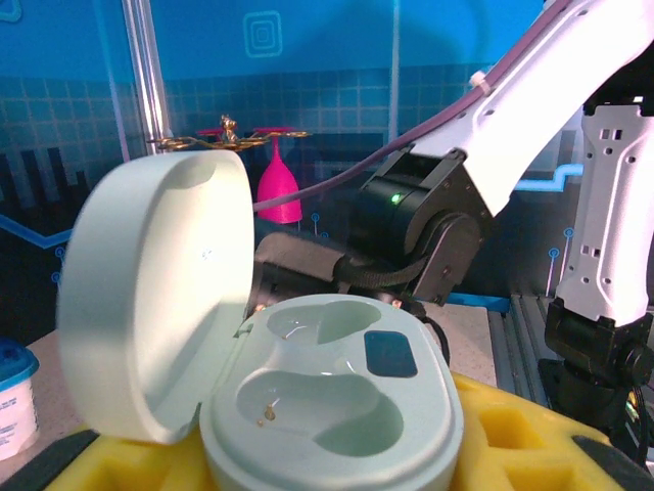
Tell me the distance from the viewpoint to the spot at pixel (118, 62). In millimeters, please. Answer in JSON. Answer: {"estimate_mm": 763}
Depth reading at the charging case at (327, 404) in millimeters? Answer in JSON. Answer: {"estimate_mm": 64}
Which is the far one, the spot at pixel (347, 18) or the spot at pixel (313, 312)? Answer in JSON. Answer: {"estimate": "spot at pixel (347, 18)"}
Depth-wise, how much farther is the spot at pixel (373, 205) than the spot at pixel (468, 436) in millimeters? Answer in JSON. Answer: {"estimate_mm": 190}
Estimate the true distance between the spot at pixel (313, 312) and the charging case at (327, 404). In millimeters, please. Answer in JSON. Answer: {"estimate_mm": 29}
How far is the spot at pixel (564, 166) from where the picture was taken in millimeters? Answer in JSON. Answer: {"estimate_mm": 646}
